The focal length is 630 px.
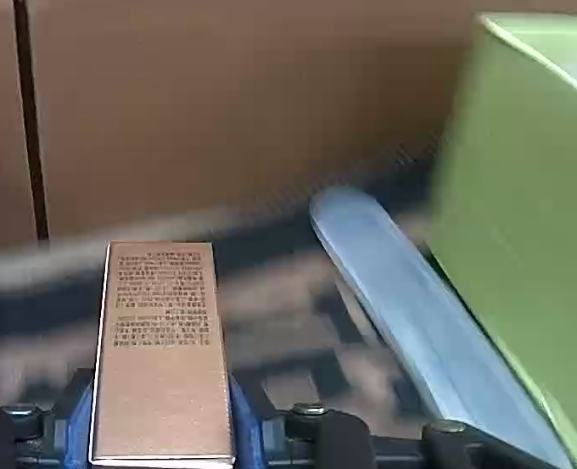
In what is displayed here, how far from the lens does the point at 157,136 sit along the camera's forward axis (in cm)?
20.8

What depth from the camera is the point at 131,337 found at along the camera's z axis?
13.9cm

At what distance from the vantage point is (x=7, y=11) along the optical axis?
0.506 ft

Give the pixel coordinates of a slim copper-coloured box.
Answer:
(160,336)

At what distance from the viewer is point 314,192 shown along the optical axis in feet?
0.838

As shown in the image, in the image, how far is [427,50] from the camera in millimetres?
244

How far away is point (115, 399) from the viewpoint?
0.125 meters

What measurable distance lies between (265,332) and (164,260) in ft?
0.182

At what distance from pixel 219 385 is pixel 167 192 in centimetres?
10.8

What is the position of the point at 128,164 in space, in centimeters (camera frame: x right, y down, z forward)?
(-5.4, -2.4, 20.9)

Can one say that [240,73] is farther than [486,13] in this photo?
No

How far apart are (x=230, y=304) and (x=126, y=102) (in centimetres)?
7.4

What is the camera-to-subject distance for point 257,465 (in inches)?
4.13

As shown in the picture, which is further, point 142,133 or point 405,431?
point 142,133

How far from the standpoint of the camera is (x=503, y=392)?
0.189m

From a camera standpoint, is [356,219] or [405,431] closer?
[405,431]

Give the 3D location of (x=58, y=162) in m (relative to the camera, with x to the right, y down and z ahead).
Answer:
(-0.075, -0.024, 0.195)

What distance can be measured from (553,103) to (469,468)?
11.8cm
